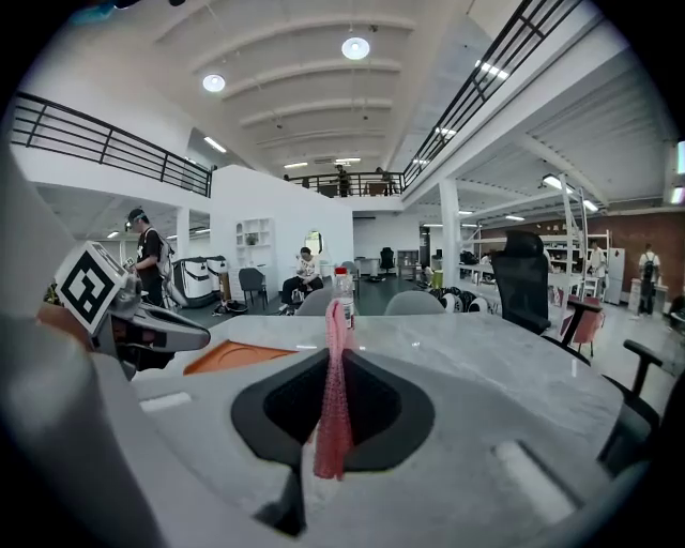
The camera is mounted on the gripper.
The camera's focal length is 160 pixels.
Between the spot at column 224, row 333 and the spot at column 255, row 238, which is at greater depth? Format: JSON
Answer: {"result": "spot at column 255, row 238"}
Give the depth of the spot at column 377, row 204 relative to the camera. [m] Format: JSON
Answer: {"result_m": 4.77}
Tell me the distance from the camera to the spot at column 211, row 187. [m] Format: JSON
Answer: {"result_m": 3.56}
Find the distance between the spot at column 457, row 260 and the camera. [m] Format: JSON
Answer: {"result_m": 2.59}
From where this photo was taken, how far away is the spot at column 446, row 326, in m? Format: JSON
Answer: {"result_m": 0.50}
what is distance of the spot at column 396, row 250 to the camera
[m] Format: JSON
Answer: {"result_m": 5.71}
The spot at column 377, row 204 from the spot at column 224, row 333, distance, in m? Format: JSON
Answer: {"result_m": 5.09}
